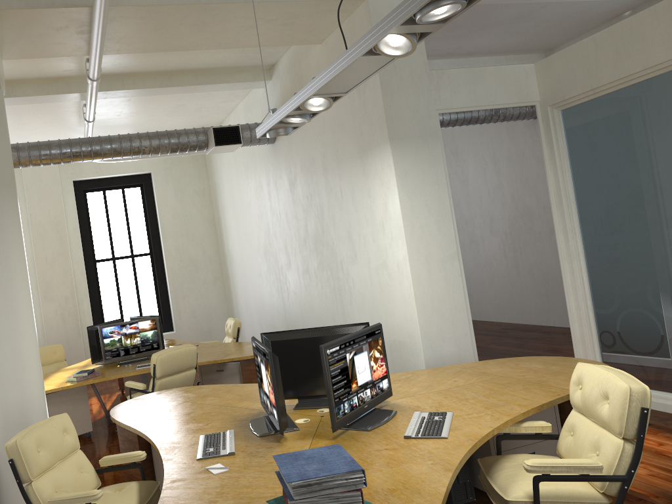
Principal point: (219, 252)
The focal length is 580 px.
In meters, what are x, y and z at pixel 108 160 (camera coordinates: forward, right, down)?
(10.60, -2.02, -1.67)

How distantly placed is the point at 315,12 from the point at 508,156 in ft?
20.7

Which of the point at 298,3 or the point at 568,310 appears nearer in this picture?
the point at 298,3

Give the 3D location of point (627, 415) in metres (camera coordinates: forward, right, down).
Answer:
(2.73, 1.92, 0.77)

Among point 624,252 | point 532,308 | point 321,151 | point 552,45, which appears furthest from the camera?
point 532,308

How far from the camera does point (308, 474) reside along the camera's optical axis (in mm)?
2310

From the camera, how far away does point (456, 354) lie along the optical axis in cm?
552

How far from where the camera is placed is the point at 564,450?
3.18 m

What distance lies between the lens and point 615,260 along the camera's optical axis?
17.9 feet

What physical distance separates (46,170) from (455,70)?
7850 mm

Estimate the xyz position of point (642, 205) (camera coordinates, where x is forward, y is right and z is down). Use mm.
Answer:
(5124, 3725, -413)

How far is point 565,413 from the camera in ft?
12.9

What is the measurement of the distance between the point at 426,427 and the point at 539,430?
0.65m

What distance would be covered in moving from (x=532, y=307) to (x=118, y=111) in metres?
7.86

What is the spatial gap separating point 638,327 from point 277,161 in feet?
15.4

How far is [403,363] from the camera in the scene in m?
5.79

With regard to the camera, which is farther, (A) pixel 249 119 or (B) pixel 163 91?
(A) pixel 249 119

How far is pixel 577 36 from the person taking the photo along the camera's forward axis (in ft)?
28.4

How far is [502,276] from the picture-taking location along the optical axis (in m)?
10.9

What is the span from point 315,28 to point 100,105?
12.4ft

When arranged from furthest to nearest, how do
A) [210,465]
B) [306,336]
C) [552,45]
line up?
[552,45]
[306,336]
[210,465]

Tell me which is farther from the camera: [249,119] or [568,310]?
[249,119]

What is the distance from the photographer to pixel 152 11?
512cm
